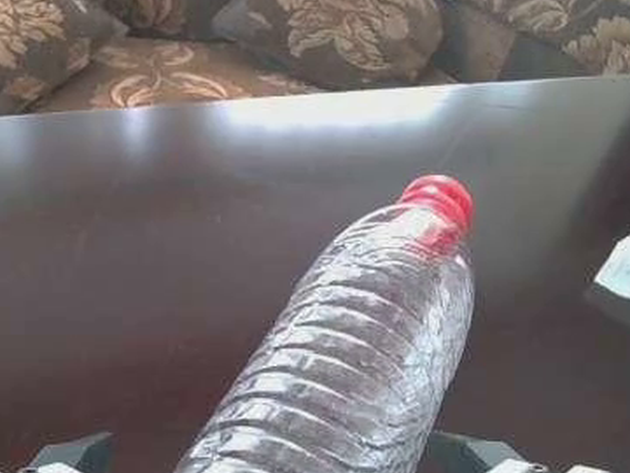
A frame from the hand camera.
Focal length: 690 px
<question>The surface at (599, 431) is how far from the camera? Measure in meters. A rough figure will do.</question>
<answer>0.27 m</answer>
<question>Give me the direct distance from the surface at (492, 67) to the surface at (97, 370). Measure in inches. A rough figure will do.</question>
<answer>48 in</answer>
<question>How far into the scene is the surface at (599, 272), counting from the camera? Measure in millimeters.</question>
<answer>344 mm</answer>
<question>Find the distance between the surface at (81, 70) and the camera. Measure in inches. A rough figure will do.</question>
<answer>44 in</answer>
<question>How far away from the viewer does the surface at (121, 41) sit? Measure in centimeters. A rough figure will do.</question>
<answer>123 cm</answer>
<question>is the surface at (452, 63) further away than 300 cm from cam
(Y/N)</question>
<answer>N</answer>
